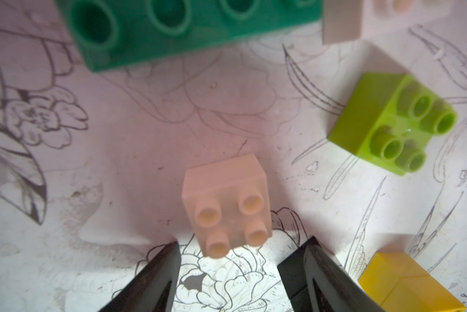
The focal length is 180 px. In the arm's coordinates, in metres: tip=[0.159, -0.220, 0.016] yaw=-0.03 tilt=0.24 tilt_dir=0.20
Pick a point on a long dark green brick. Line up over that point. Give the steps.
Long dark green brick: pixel (191, 26)
Spot straight below the gripper: (241, 241)
Gap right in the image ≈ -0.016 m
Gap up in the image ≈ 0.094 m
Image right, in the arm's axes = (cos(yaw), sin(yaw)) = (cos(-0.03), sin(-0.03)) = (1.000, -0.030)
Image up, in the arm's axes = (-sin(yaw), cos(yaw)) = (0.030, 1.000)
Move = gap right × image right + gap up × image up = -0.016 × (1.000, -0.030) + 0.094 × (0.030, 1.000) = (-0.013, 0.094) m
Target = tip + move = (0.159, -0.220) + (-0.013, 0.094) = (0.146, -0.126) m
Length of the move = √((-0.013)² + 0.094²) = 0.095 m
Already lined up (within 0.02 m)? 0.095 ≥ 0.02, so no
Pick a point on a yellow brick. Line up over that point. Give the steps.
Yellow brick: pixel (404, 285)
Spot straight below the gripper: (241, 241)
Gap right in the image ≈ 0.103 m
Gap up in the image ≈ -0.035 m
Image right, in the arm's axes = (cos(yaw), sin(yaw)) = (cos(-0.03), sin(-0.03)) = (1.000, -0.030)
Image up, in the arm's axes = (-sin(yaw), cos(yaw)) = (0.030, 1.000)
Move = gap right × image right + gap up × image up = 0.103 × (1.000, -0.030) + (-0.035) × (0.030, 1.000) = (0.102, -0.038) m
Target = tip + move = (0.159, -0.220) + (0.102, -0.038) = (0.261, -0.258) m
Length of the move = √(0.102² + (-0.038)²) = 0.109 m
Already lined up (within 0.02 m)? 0.109 ≥ 0.02, so no
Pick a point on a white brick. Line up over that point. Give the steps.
White brick: pixel (226, 197)
Spot straight below the gripper: (241, 241)
Gap right in the image ≈ -0.009 m
Gap up in the image ≈ 0.045 m
Image right, in the arm's axes = (cos(yaw), sin(yaw)) = (cos(-0.03), sin(-0.03)) = (1.000, -0.030)
Image up, in the arm's axes = (-sin(yaw), cos(yaw)) = (0.030, 1.000)
Move = gap right × image right + gap up × image up = -0.009 × (1.000, -0.030) + 0.045 × (0.030, 1.000) = (-0.008, 0.045) m
Target = tip + move = (0.159, -0.220) + (-0.008, 0.045) = (0.151, -0.175) m
Length of the move = √((-0.008)² + 0.045²) = 0.046 m
Already lined up (within 0.02 m)? 0.046 ≥ 0.02, so no
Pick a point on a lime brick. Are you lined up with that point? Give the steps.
Lime brick: pixel (390, 122)
Spot straight below the gripper: (241, 241)
Gap right in the image ≈ 0.054 m
Gap up in the image ≈ 0.068 m
Image right, in the arm's axes = (cos(yaw), sin(yaw)) = (cos(-0.03), sin(-0.03)) = (1.000, -0.030)
Image up, in the arm's axes = (-sin(yaw), cos(yaw)) = (0.030, 1.000)
Move = gap right × image right + gap up × image up = 0.054 × (1.000, -0.030) + 0.068 × (0.030, 1.000) = (0.056, 0.066) m
Target = tip + move = (0.159, -0.220) + (0.056, 0.066) = (0.215, -0.154) m
Length of the move = √(0.056² + 0.066²) = 0.087 m
Lined up (within 0.02 m)? 0.087 ≥ 0.02, so no
